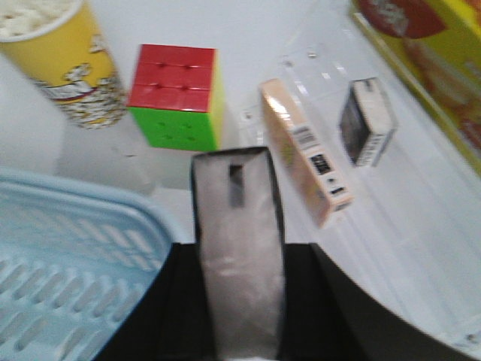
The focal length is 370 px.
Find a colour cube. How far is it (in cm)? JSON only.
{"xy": [176, 101], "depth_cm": 39.2}
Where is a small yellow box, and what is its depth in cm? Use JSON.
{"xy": [428, 39], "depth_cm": 27.5}
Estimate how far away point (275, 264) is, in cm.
9.0
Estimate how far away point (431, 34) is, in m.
0.271
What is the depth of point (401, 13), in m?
0.291
